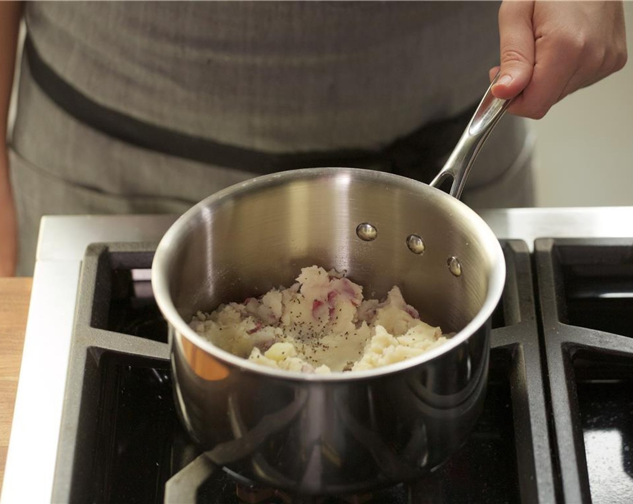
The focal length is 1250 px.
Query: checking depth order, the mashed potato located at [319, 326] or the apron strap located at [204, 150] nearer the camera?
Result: The mashed potato
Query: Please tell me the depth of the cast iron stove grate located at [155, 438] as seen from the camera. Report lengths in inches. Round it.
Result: 30 inches
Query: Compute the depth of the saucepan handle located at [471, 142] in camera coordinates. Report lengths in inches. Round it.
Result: 30 inches
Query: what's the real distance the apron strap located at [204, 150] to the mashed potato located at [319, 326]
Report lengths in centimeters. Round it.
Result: 32 centimeters
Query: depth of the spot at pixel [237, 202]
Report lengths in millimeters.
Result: 741 millimeters
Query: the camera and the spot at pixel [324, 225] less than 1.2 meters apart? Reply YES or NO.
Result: YES
